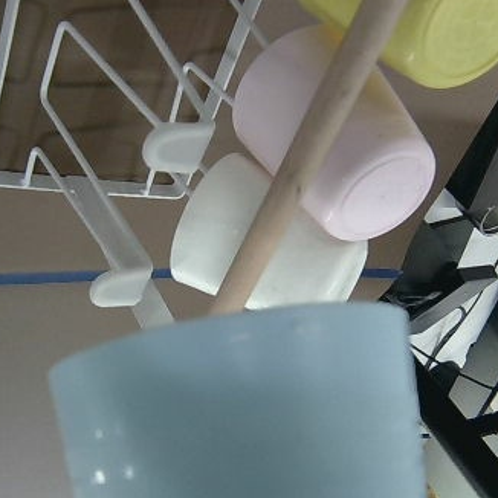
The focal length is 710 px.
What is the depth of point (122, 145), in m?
0.429
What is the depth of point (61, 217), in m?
0.451
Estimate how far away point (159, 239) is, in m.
0.500
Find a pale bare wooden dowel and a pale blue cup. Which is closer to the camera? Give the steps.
Pale bare wooden dowel: pixel (261, 234), depth: about 27.3 cm
Pale blue cup: pixel (245, 455), depth: about 10.1 cm
Depths: 10.1 < 27.3
Answer: pale blue cup
